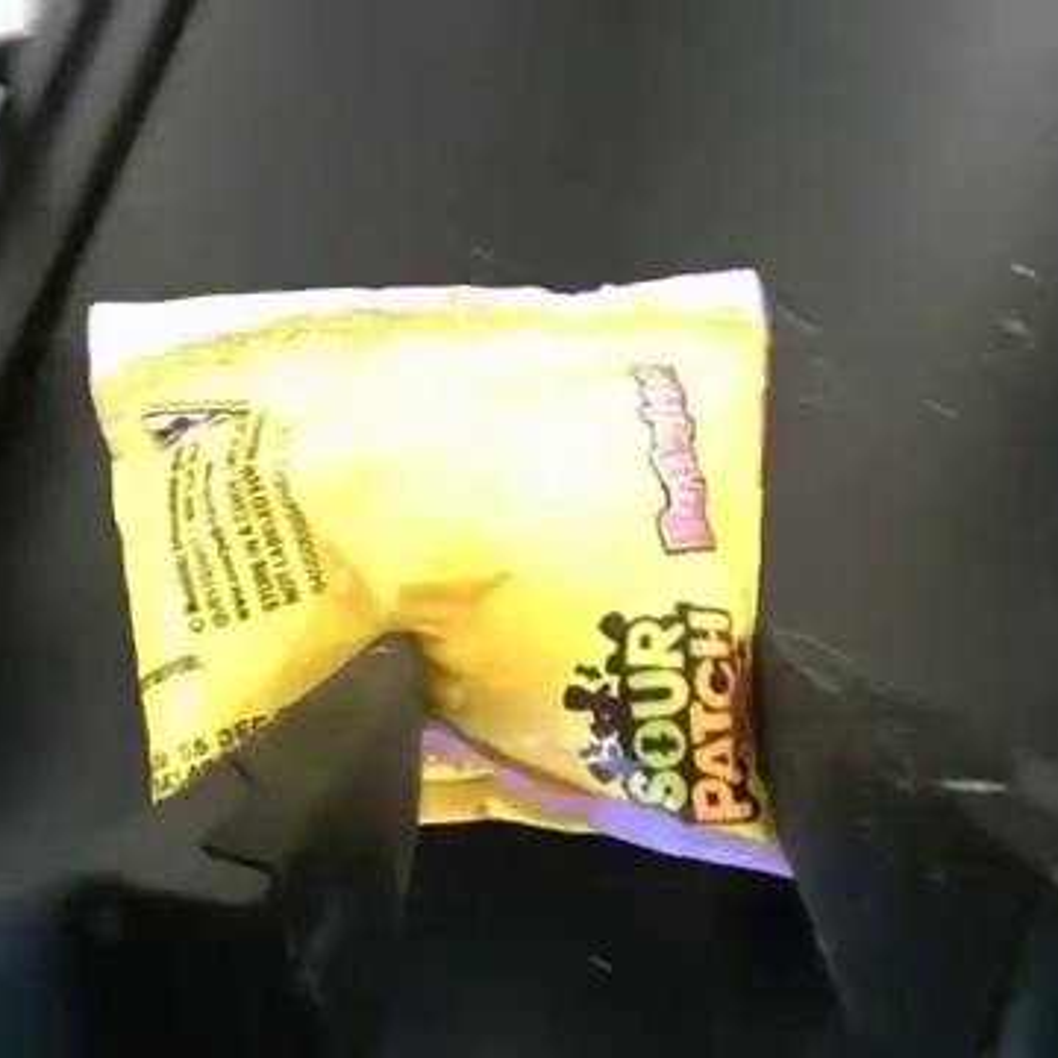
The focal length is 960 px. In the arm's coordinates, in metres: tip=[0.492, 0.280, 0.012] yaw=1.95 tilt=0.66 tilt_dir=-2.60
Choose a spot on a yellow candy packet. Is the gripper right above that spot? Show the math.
Yellow candy packet: at (468, 530)
Spot straight below the gripper: (582, 686)
Error right in the image ≈ -0.012 m
Error up in the image ≈ 0.016 m
Image right, in the arm's axes = (cos(yaw), sin(yaw)) = (cos(1.95), sin(1.95)) = (-0.370, 0.929)
Image up, in the arm's axes = (-sin(yaw), cos(yaw)) = (-0.929, -0.370)
Move = error right × image right + error up × image up = -0.012 × (-0.370, 0.929) + 0.016 × (-0.929, -0.370) = (-0.010, -0.017) m
Goal = tip + move = (0.492, 0.280) + (-0.010, -0.017) = (0.482, 0.263) m
Distance to move = √((-0.010)² + (-0.017)²) = 0.01972 m
Lined up (within 0.02 m)? 0.01972 < 0.02, so yes
